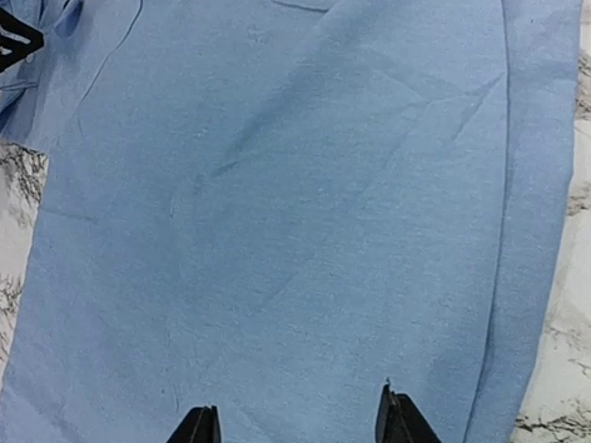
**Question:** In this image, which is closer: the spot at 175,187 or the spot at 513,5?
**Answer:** The spot at 513,5

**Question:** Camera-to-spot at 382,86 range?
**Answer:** Roughly 20.1 cm

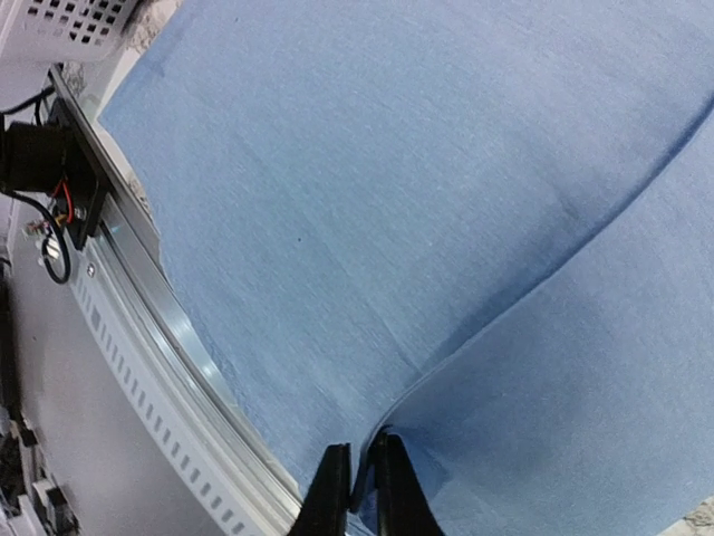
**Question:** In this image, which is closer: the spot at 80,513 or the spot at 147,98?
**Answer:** The spot at 147,98

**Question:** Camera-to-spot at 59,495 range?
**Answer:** Roughly 38.2 cm

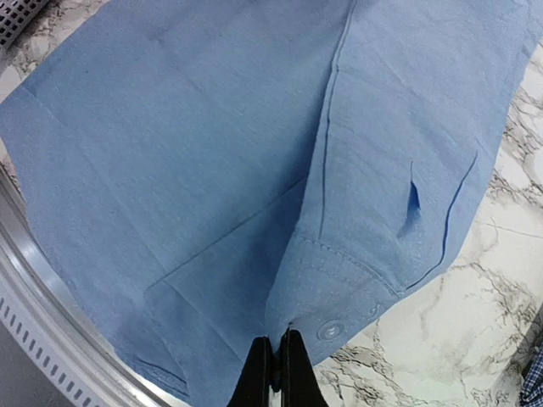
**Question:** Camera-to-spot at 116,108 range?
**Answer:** Roughly 20.5 cm

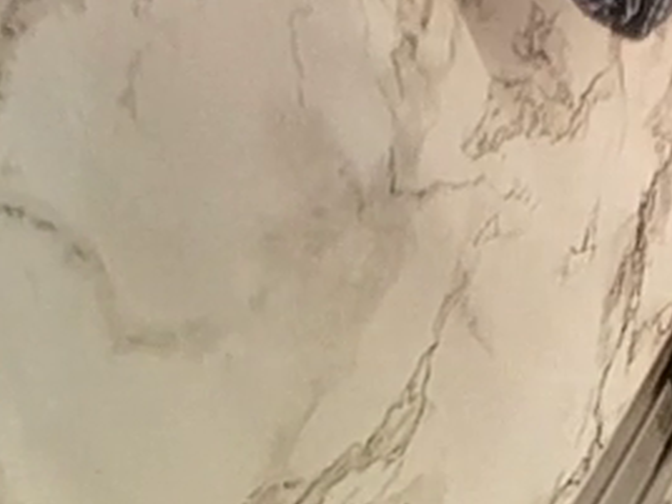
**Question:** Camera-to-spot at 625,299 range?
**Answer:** Roughly 28.4 cm

